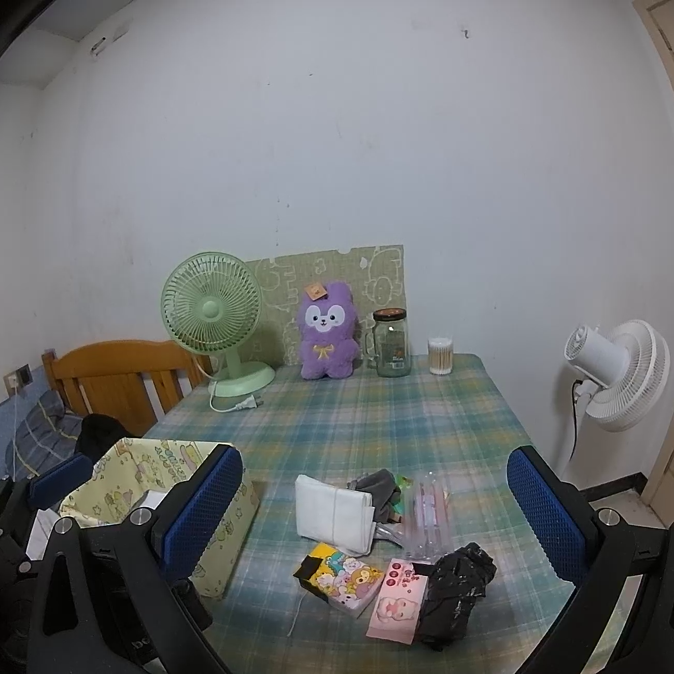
Of the white floor fan and the white cloth @ (x=332, y=516), the one farther from the camera is the white floor fan.
At its longest, the purple plush measures roughly 0.183 m.
Of the purple plush and the yellow cartoon-print fabric box, the more remote from the camera is the purple plush.
The span of the purple plush from edge to edge is 0.124 m.
